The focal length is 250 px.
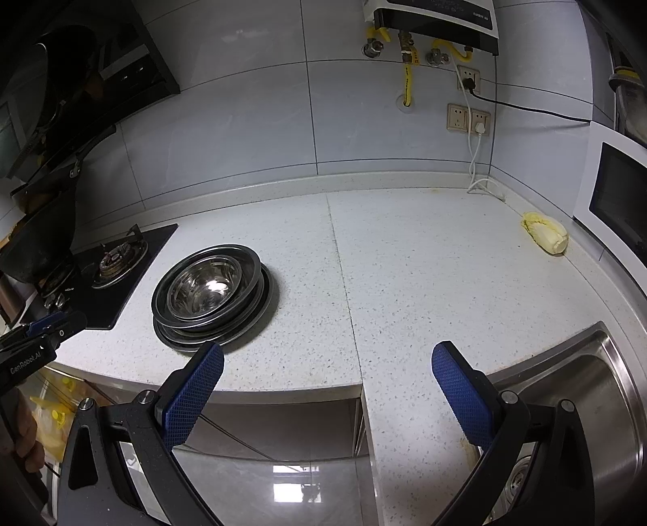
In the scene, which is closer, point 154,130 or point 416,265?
point 416,265

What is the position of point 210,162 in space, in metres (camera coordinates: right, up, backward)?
(-0.320, 0.310, -0.598)

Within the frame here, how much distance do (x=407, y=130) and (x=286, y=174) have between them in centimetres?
36.3

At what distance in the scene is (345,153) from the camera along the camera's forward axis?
2.032ft

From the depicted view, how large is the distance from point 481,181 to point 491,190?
0.045 meters

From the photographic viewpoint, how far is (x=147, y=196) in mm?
623

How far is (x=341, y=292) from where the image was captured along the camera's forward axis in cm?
36.3

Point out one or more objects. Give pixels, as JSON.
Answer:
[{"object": "sink", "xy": [599, 364]}, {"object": "yellowish cabbage", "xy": [546, 237]}, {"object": "white microwave", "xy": [619, 198]}]

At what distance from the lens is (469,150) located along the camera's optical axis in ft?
2.001

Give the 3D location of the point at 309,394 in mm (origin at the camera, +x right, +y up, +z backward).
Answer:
(-17, -137, -256)

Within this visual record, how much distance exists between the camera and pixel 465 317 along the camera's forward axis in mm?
302

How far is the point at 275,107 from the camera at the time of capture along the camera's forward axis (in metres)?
0.525

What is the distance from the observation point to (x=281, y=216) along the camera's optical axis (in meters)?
0.579

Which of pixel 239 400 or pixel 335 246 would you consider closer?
pixel 239 400

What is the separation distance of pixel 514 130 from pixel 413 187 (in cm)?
38.8

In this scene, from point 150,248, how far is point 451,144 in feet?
2.950

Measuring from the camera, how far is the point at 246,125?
0.546 m

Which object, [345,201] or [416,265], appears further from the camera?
[345,201]
